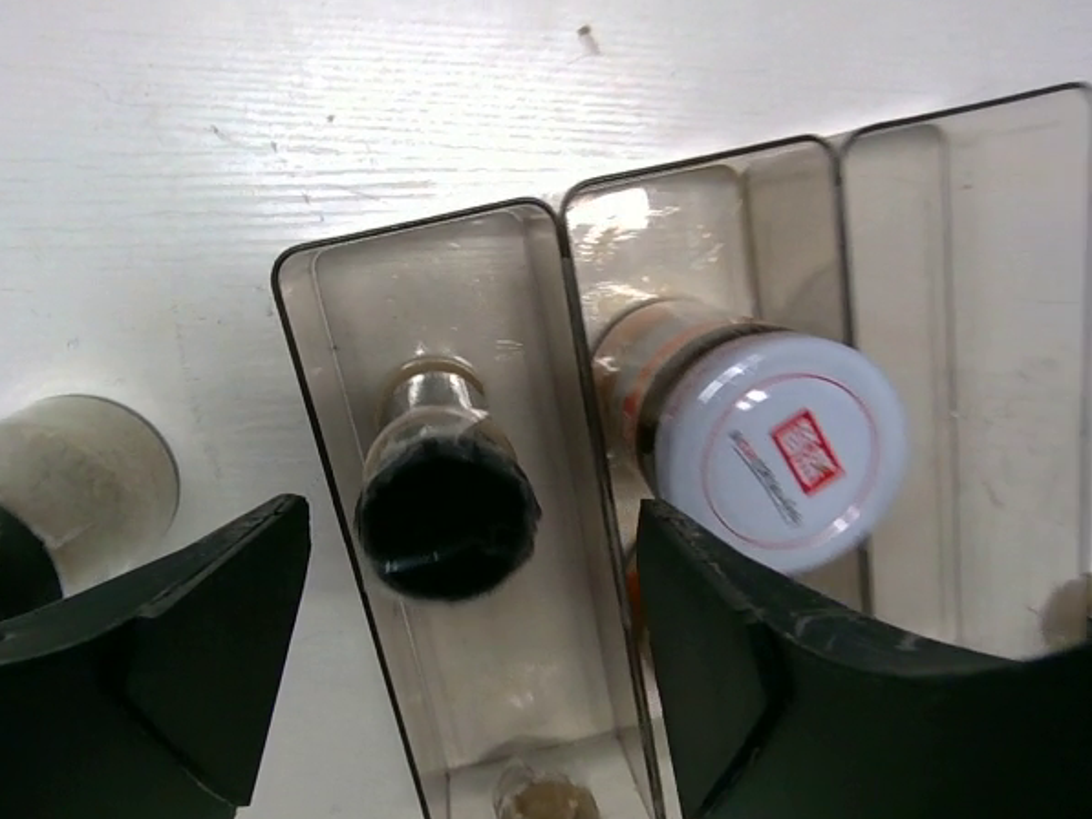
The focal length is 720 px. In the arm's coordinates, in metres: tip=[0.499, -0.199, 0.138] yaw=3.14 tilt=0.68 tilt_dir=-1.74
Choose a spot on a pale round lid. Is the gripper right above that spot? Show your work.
Pale round lid: at (783, 426)
Going straight down, the gripper lands at: (464, 499)
Error right in the image ≈ 0.078 m
Error up in the image ≈ 0.013 m
Image right, in the arm's axes = (cos(yaw), sin(yaw)) = (cos(3.14), sin(3.14)) = (-1.000, 0.002)
Image up, in the arm's axes = (-sin(yaw), cos(yaw)) = (-0.002, -1.000)
Move = error right * image right + error up * image up = 0.078 * (-1.000, 0.002) + 0.013 * (-0.002, -1.000) = (-0.078, -0.013) m
Target = tip + move = (0.499, -0.199) + (-0.078, -0.013) = (0.421, -0.212) m
Distance to move = sqrt((-0.078)^2 + (-0.013)^2) = 0.079 m
Lined up (within 0.02 m)? 0.079 >= 0.02, so no
